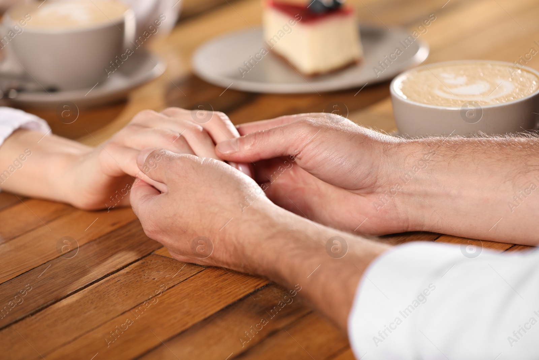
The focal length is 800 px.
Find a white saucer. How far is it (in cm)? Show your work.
Position in the image: (285, 77)
Opposite edges: (193, 67), (426, 57)
Size in the image = √((426 - 193)² + (67 - 57)²) = 233 px
Physical size ≈ 19.5 cm
Depth = focal length × physical size / size in the image = 800 × 19.5 / 233 = 67.0 cm
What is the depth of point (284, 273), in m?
0.368
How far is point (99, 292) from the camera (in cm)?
39.9
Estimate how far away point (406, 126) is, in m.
0.482
